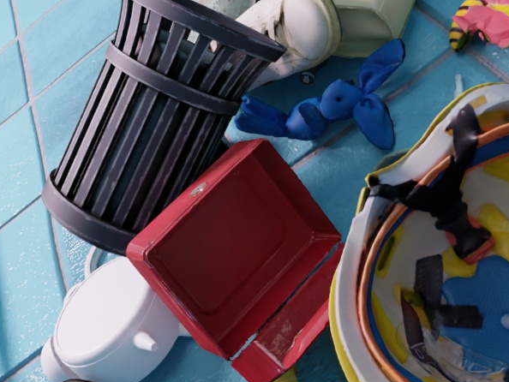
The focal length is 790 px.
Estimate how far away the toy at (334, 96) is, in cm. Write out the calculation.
Endpoints: (234, 122), (393, 122)
Actual span ≈ 15.8 cm
Span in the image = 393 - 234 = 159 px
Depth = focal length * actual span / span in the image = 790 * 15.8 / 159 = 78.5 cm
